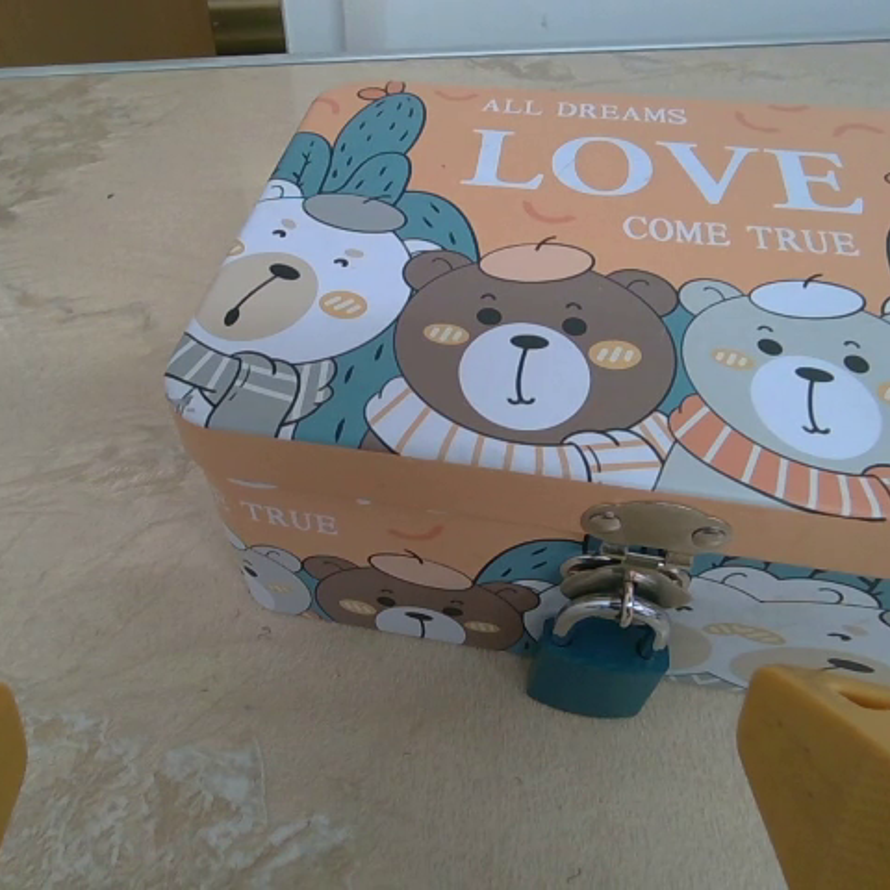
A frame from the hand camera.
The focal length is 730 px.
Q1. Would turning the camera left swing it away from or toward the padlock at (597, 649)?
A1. away from

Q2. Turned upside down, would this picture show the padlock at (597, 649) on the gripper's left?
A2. yes

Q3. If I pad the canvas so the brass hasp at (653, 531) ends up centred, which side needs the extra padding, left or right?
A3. right

